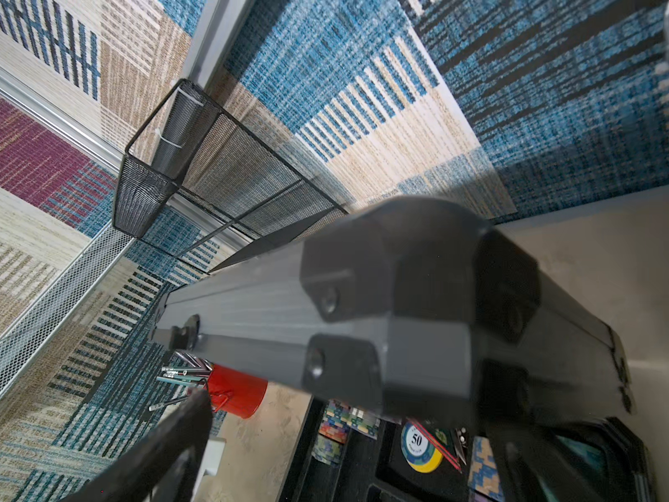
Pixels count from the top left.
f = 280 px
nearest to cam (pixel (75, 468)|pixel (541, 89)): Pixel (541, 89).
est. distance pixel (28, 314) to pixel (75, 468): 0.280 m.
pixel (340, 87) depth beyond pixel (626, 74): 0.115 m.
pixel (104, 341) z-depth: 0.606 m.
